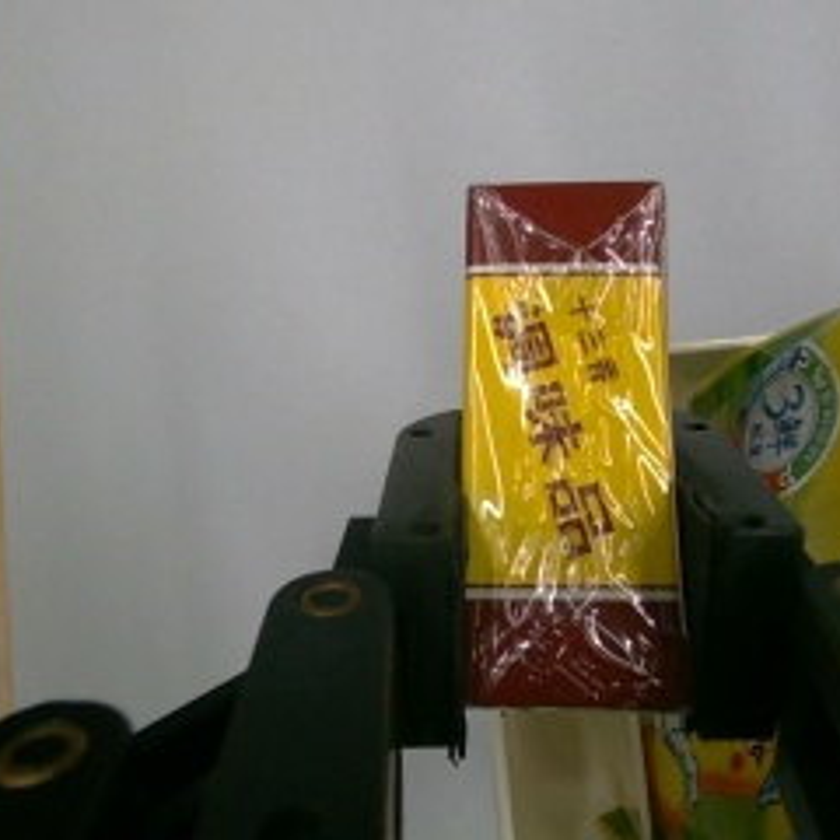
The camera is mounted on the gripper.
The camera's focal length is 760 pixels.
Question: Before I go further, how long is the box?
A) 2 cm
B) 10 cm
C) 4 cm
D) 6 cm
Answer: D

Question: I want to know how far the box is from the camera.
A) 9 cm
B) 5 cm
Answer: A

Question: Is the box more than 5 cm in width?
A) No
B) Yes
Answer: A

